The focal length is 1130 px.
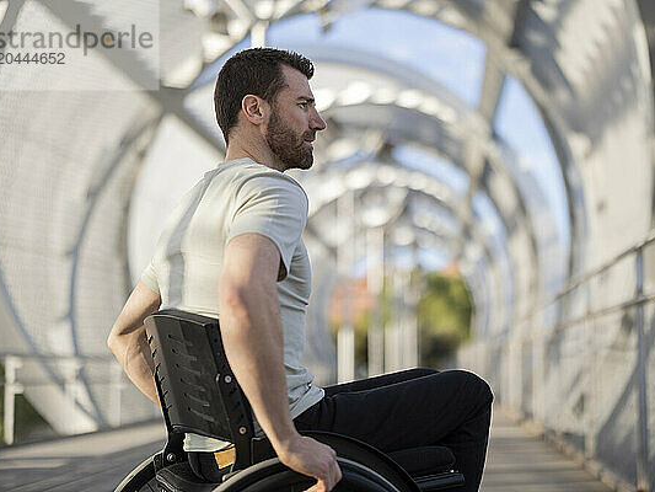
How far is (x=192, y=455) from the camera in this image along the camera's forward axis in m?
2.73

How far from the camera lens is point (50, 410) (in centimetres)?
1045

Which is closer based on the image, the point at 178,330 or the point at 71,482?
the point at 178,330

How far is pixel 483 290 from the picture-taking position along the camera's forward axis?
129 ft

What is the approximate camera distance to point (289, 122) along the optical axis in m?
2.73

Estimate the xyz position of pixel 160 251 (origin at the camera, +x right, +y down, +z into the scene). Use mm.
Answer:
(-408, 14, 2766)

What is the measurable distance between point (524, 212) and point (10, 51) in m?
13.2

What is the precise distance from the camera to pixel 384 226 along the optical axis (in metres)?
33.5

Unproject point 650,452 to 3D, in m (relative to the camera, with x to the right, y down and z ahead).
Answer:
(1.54, 0.98, 5.36)

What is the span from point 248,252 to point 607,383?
199 inches

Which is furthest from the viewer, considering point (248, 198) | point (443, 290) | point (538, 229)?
point (443, 290)

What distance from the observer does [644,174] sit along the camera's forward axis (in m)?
9.47

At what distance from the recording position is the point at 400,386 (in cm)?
271

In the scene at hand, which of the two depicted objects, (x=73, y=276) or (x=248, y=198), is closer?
(x=248, y=198)

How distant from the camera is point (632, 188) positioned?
10135 mm

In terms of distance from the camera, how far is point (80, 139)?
386 inches

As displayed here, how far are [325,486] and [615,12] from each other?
25.4 feet

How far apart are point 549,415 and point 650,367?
5113 mm

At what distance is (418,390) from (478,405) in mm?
156

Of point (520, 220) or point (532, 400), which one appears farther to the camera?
point (520, 220)

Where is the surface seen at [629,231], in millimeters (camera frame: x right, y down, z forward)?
(2712, -127, 10097)

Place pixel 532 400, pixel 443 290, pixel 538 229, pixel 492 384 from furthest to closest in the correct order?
pixel 443 290 > pixel 492 384 > pixel 538 229 > pixel 532 400

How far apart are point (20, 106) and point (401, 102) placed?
397 inches
